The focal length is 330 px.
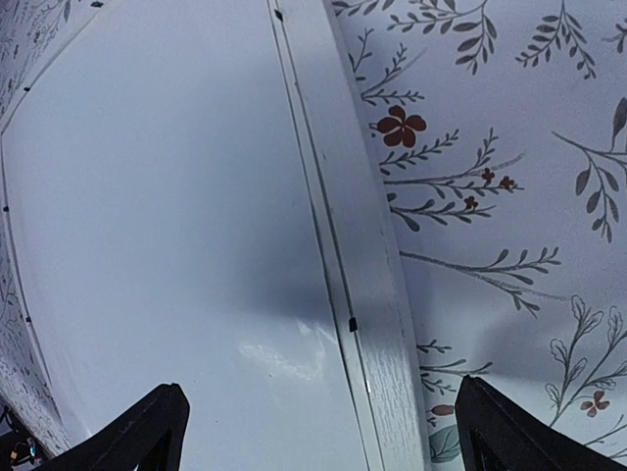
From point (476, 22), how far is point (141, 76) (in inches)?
5.93

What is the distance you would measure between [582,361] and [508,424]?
0.166 ft

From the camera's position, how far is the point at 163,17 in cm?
13.1

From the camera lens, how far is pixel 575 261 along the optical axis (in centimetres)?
8.5

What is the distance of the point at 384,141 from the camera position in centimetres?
10.5

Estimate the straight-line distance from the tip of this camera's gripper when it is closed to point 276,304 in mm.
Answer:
44

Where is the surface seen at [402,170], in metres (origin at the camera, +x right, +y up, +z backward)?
(0.028, 0.021, -0.104)

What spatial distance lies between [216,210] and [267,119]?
42 millimetres

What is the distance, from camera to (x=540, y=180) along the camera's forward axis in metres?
0.087

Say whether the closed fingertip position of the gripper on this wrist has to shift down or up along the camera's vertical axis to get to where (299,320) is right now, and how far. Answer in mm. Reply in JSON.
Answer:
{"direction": "up", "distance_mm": 20}

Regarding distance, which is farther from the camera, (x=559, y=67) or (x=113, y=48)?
(x=113, y=48)

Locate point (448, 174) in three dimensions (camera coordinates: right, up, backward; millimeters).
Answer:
(42, 19, -99)

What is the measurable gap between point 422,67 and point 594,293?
0.095 meters

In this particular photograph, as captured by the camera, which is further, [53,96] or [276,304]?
[53,96]

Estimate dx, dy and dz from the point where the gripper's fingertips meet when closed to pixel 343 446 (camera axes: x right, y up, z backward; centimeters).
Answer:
(1.1, -4.0, -3.1)

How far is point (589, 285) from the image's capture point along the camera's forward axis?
8.4cm

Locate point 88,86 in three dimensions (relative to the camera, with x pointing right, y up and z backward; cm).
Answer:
(-13.9, 9.0, -15.9)

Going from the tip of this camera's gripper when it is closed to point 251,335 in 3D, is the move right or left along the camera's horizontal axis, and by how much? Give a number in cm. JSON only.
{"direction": "left", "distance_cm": 2.8}

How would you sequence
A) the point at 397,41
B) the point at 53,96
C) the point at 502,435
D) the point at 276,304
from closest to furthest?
the point at 502,435 → the point at 397,41 → the point at 276,304 → the point at 53,96

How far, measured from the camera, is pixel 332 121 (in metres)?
0.107

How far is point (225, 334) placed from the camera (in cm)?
13.9

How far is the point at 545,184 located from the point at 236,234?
0.112 metres

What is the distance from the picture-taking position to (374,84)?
0.339 ft

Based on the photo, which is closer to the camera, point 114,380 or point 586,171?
point 586,171

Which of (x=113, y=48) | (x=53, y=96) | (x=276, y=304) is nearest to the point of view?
(x=276, y=304)

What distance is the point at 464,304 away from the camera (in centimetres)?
10.2

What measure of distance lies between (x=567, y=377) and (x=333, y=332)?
0.090 m
